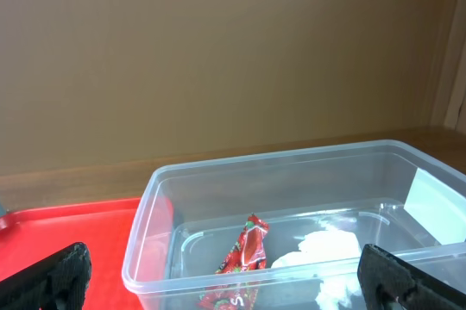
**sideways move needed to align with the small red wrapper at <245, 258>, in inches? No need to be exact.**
right: 1 inch

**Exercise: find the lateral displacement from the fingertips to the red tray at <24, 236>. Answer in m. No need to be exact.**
left: 0.30 metres

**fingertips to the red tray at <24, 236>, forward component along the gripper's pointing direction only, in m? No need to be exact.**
0.25 metres

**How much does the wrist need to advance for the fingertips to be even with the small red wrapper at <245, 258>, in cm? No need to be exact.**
16 centimetres

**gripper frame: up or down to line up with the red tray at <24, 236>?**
down

